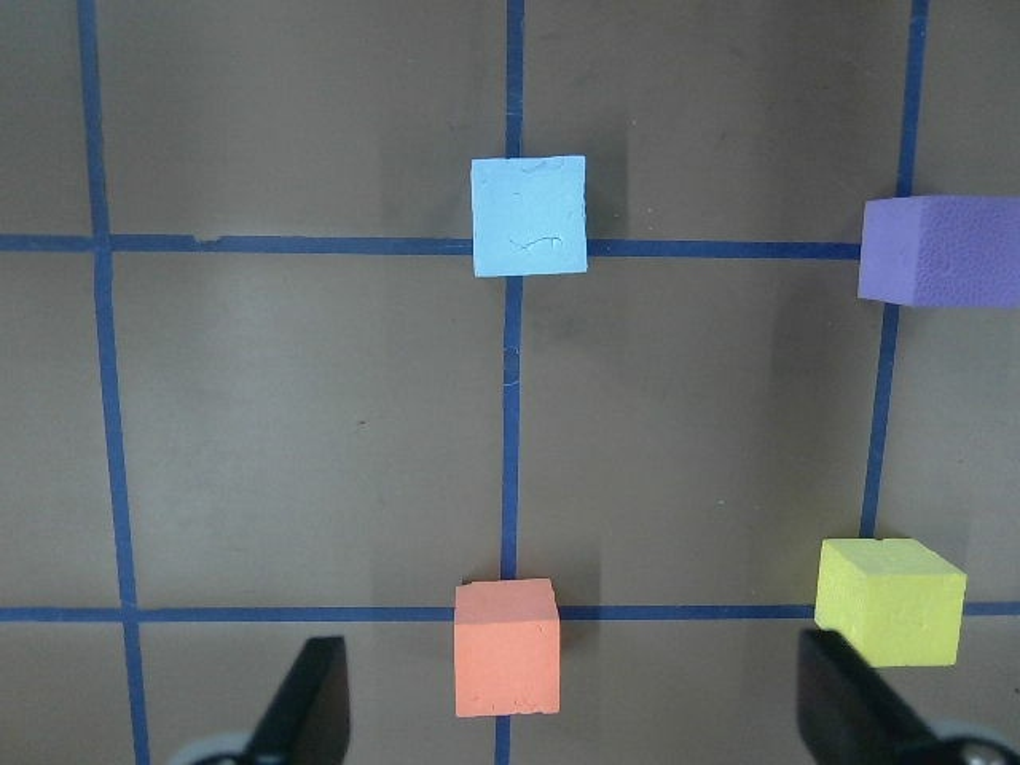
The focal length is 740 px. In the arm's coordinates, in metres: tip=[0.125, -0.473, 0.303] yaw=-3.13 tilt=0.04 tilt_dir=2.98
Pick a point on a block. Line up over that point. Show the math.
Block: pixel (890, 593)
Where the gripper would land: (514, 417)
Gap right in the picture ≈ 0.215 m
Gap up in the picture ≈ -0.101 m
Picture right, in the arm's axes = (cos(yaw), sin(yaw)) = (cos(-3.13), sin(-3.13)) = (-1.000, -0.012)
Picture up, in the arm's axes = (-sin(yaw), cos(yaw)) = (0.012, -1.000)
Move = gap right * picture right + gap up * picture up = 0.215 * (-1.000, -0.012) + (-0.101) * (0.012, -1.000) = (-0.216, 0.098) m
New position = tip + move = (0.125, -0.473) + (-0.216, 0.098) = (-0.091, -0.375) m
Distance to move = sqrt((-0.216)^2 + 0.098^2) = 0.237 m
Already lined up (within 0.02 m)? 0.237 >= 0.02, so no
